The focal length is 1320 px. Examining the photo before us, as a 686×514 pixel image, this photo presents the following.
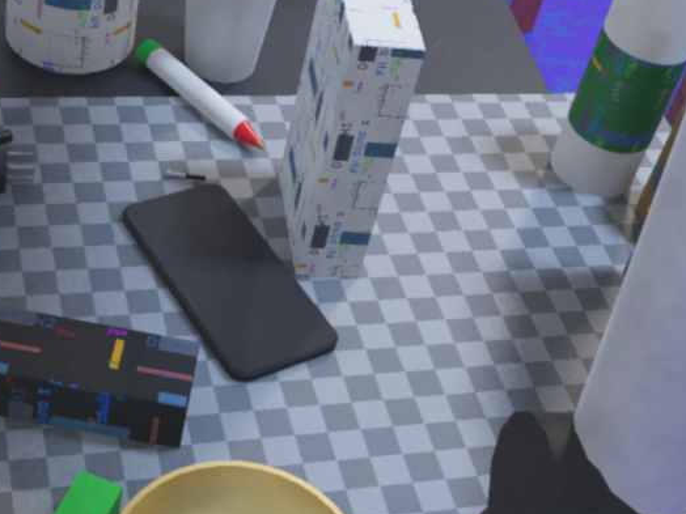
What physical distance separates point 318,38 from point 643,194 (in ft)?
0.888

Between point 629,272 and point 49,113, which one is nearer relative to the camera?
point 629,272

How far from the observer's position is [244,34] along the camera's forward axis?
35.37 inches

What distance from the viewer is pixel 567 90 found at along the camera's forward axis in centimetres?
252.8

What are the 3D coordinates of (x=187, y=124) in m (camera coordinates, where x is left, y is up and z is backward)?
(0.105, 0.089, -0.887)

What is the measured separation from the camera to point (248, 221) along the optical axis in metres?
0.818

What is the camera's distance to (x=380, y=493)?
70.1 centimetres

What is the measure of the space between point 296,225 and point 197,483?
0.206m

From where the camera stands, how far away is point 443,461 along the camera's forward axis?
72.5 centimetres

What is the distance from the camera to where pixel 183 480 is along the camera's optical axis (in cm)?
65.1

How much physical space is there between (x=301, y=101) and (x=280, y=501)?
26.2 centimetres

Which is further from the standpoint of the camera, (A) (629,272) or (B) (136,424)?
(B) (136,424)

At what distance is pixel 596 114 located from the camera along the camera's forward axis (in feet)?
2.889

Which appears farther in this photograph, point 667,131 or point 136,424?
point 667,131

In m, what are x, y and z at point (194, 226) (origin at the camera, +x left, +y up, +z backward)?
(0.091, 0.018, -0.805)

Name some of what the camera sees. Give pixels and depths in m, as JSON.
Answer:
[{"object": "phone", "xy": [229, 281], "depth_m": 0.778}, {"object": "box", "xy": [348, 110], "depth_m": 0.718}]

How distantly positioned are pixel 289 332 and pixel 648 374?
279 mm

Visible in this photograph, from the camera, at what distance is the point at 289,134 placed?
839 millimetres
